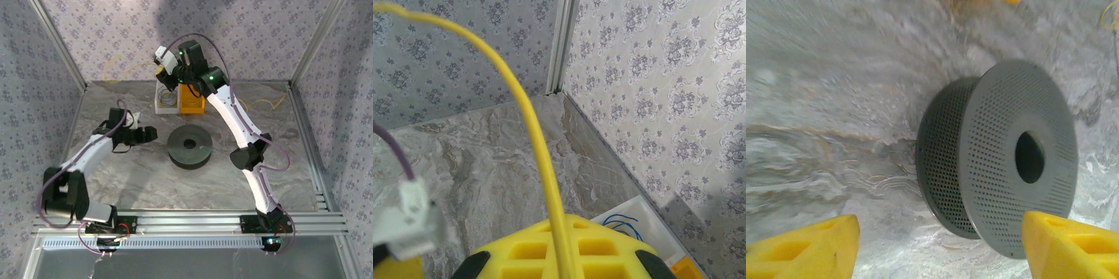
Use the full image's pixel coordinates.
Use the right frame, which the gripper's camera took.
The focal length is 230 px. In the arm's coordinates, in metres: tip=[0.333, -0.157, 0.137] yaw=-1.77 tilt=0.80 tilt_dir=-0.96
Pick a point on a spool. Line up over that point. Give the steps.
Spool: pixel (990, 168)
Going straight down, the gripper lands at: (854, 193)
Error right in the image ≈ 0.095 m
Error up in the image ≈ 0.020 m
Image right, in the arm's axes = (cos(yaw), sin(yaw)) = (cos(-1.77), sin(-1.77)) = (-0.198, -0.980)
Image up, in the arm's axes = (-sin(yaw), cos(yaw)) = (0.980, -0.198)
Move = error right · image right + error up · image up = 0.095 · (-0.198, -0.980) + 0.020 · (0.980, -0.198) = (0.001, -0.097) m
Target = tip + move = (0.333, -0.157) + (0.001, -0.097) = (0.334, -0.254) m
Distance to move = √(0.001² + (-0.097)²) = 0.097 m
Lined up before the move (within 0.02 m)? 0.097 ≥ 0.02, so no
